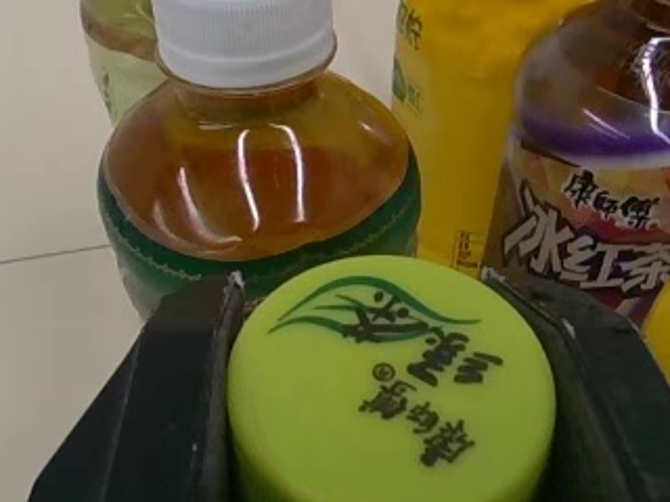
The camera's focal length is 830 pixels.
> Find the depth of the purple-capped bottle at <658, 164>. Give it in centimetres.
Roughly 16.2 centimetres.
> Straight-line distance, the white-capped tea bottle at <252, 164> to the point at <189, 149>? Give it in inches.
Straight line: 0.5 inches.
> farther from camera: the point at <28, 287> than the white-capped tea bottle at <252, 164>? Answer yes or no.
yes
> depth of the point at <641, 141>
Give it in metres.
0.161 metres or so.
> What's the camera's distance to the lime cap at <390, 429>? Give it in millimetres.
About 72 millimetres.
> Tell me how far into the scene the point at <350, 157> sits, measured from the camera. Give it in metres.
Depth: 0.143 metres.
